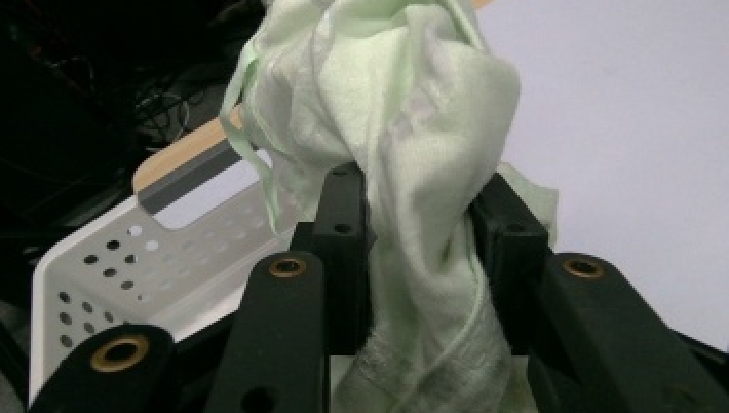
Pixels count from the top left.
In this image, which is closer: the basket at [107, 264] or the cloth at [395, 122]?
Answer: The cloth.
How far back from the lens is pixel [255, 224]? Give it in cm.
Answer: 30.3 centimeters.
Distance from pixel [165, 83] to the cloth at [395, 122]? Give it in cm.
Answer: 181.6 centimeters.
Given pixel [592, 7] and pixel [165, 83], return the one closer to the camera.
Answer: Pixel [592, 7].
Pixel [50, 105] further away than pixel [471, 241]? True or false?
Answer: True.
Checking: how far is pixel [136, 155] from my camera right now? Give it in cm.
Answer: 134.6 centimeters.
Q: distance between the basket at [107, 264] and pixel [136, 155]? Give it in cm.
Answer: 121.4 centimeters.
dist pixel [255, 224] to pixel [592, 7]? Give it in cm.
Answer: 31.9 centimeters.
